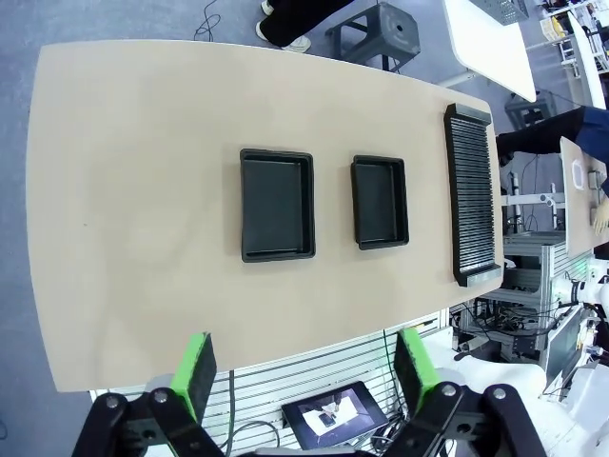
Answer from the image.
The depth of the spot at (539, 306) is 1.5m.
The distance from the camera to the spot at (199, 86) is 0.5m.
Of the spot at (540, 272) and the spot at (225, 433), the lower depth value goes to the spot at (225, 433).
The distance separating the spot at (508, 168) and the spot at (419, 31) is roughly 1.4m.
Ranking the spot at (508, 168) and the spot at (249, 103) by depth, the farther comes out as the spot at (508, 168).
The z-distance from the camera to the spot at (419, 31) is 2.0m.
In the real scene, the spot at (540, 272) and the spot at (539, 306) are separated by 0.4m, point to point.
